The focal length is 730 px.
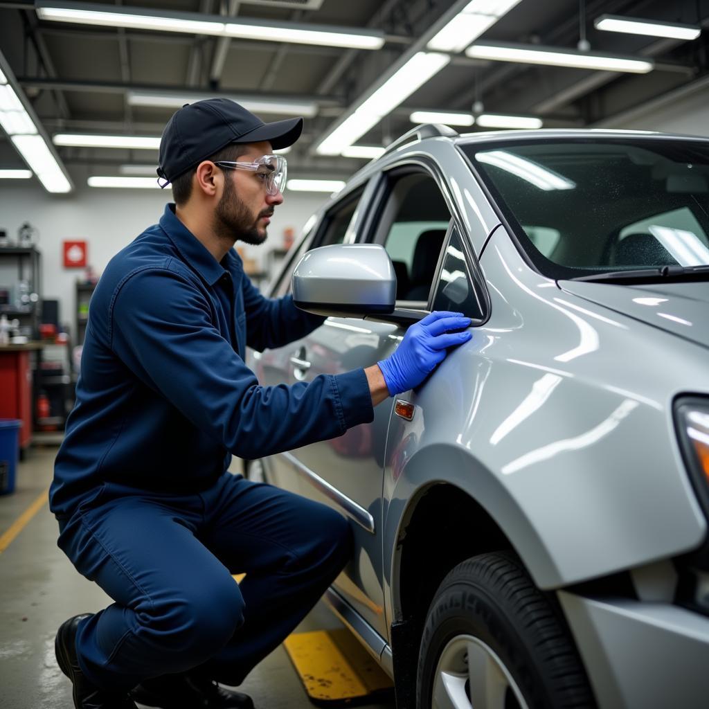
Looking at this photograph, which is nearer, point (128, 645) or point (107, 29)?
point (128, 645)

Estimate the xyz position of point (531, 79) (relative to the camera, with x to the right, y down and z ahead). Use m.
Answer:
(2.39, -3.72, 9.84)

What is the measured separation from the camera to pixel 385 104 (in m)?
7.22

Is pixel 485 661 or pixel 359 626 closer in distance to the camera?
pixel 485 661

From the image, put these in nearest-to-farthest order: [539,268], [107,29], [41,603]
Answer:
1. [539,268]
2. [41,603]
3. [107,29]

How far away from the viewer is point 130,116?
11023mm

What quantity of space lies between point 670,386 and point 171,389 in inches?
40.5

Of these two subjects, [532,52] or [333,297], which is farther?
[532,52]

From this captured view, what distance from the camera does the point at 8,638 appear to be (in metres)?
2.59

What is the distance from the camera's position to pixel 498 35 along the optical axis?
27.4ft

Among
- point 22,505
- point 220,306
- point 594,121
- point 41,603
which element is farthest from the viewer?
point 594,121

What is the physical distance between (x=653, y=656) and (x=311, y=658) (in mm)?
1722

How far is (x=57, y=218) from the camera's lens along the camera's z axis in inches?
474

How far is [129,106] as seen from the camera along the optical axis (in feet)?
35.1

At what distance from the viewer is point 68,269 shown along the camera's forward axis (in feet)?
39.5

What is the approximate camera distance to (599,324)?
1.09 m

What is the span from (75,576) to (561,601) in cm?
294

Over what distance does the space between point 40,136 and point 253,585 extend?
7.39 meters

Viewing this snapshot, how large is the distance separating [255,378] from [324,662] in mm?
1161

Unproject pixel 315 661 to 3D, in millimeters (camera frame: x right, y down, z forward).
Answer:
(-125, 980, 2322)

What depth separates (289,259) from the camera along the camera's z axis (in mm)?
3166

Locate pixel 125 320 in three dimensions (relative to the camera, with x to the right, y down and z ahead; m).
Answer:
(-0.51, -0.08, 1.63)

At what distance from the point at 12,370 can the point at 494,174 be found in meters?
6.22
